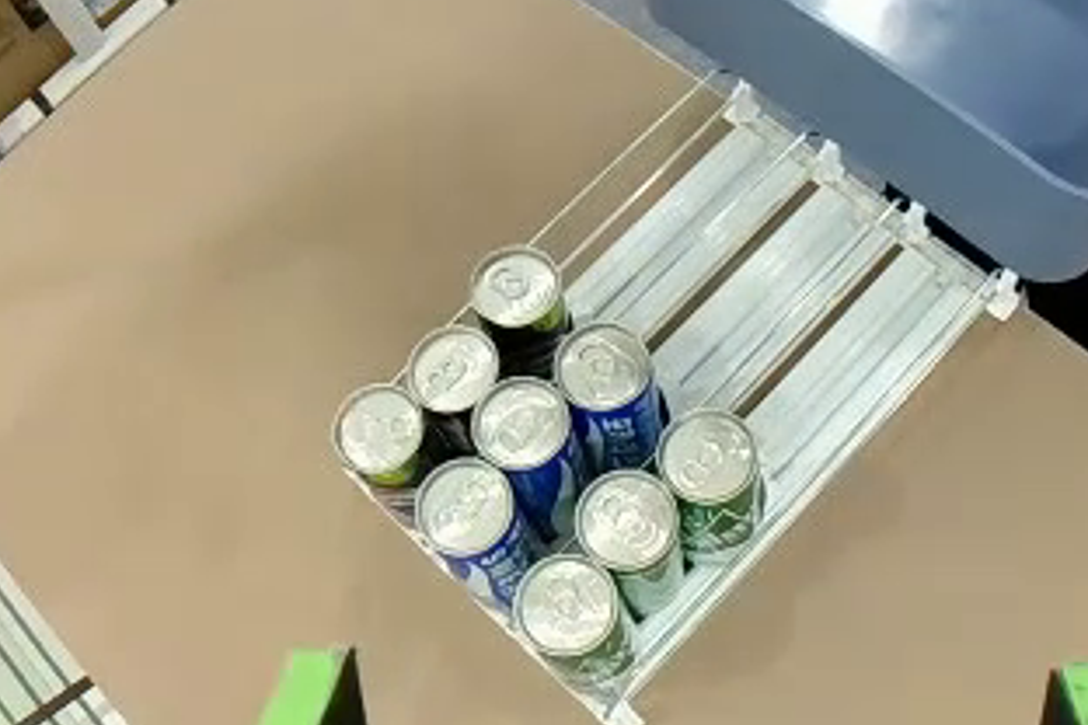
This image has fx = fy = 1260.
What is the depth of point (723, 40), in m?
0.601
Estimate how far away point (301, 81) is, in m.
0.928
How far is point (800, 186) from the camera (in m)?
0.853
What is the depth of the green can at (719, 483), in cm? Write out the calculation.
Actual size ~ 4.4 cm
Edge pixels: (675, 496), (758, 472)
Size in the image = sqrt((758 - 675)**2 + (496 - 472)**2) = 86 px
Distance from the camera = focal length * actual size / size in the image = 1260 * 4.4 / 86 = 64.5 cm
